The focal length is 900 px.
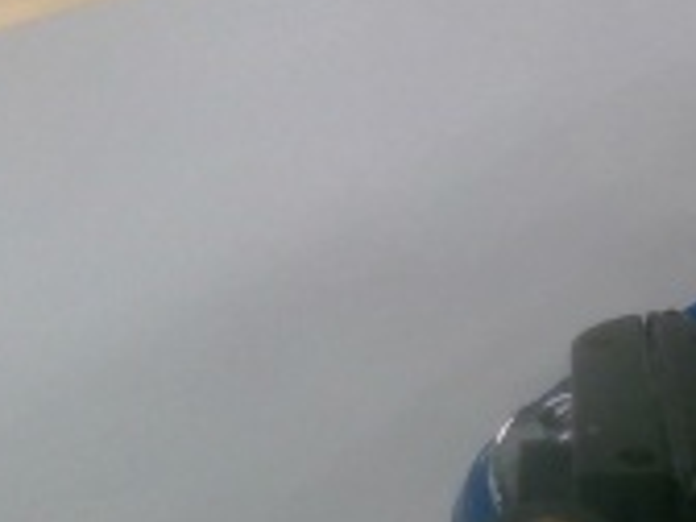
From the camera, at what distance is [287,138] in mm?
204

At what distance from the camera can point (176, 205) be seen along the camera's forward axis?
19.2cm

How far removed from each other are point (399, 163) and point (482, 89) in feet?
0.11

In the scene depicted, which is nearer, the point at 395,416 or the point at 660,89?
the point at 395,416

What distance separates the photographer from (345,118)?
0.21 meters

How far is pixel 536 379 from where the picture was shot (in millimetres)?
152

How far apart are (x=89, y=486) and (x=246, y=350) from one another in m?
0.03

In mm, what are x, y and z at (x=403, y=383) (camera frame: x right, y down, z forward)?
(10, 21, 154)

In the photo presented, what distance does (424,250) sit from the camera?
0.18 metres

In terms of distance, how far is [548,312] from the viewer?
0.16 m

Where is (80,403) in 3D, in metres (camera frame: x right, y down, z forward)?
(-0.042, 0.024, 0.159)

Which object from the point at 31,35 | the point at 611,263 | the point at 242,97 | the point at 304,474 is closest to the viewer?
the point at 304,474

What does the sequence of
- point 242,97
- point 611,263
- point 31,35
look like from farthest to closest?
point 31,35
point 242,97
point 611,263

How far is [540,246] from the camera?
0.571 ft

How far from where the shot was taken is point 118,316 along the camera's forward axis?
17.2cm

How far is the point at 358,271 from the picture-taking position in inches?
6.84

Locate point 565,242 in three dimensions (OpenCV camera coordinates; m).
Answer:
(0.043, -0.004, 0.175)

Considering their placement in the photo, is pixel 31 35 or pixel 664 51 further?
pixel 31 35

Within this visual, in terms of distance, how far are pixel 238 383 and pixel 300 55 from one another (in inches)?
3.81

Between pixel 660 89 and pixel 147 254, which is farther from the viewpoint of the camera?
pixel 660 89

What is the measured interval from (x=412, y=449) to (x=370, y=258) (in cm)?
4.4

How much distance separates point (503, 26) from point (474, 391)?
114mm
